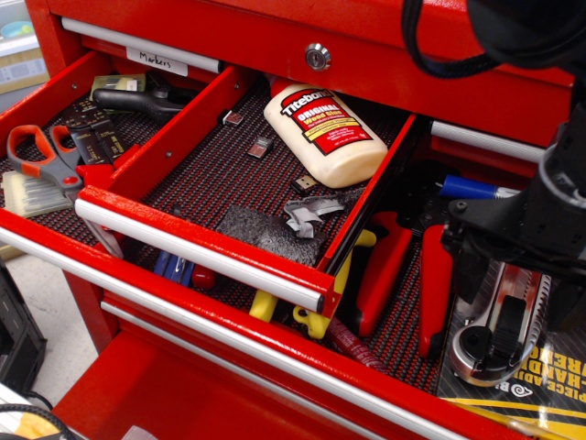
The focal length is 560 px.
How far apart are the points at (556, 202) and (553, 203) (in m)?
0.008
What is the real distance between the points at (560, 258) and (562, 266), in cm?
2.1
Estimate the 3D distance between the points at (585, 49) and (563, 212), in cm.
12.5
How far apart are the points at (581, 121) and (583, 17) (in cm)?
10.0
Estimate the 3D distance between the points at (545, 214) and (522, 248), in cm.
4.5
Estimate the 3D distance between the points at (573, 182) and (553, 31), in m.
0.12
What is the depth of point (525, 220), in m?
0.28
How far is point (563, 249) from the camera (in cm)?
26.5
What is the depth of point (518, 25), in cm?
13.5
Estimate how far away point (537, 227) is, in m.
0.26
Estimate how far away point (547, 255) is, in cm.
26.9
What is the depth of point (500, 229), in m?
0.28
